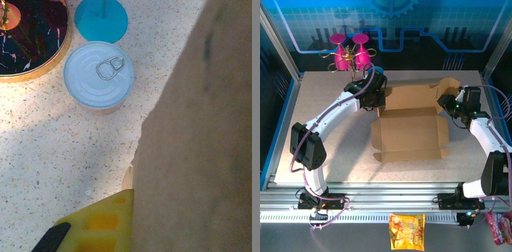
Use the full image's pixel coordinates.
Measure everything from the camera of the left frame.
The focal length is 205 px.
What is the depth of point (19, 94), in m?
0.262
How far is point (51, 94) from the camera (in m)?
0.269
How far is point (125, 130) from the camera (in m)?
0.281
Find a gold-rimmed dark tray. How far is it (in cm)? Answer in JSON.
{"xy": [31, 37], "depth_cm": 25.1}
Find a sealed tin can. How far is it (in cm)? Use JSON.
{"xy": [98, 77], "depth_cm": 22.1}
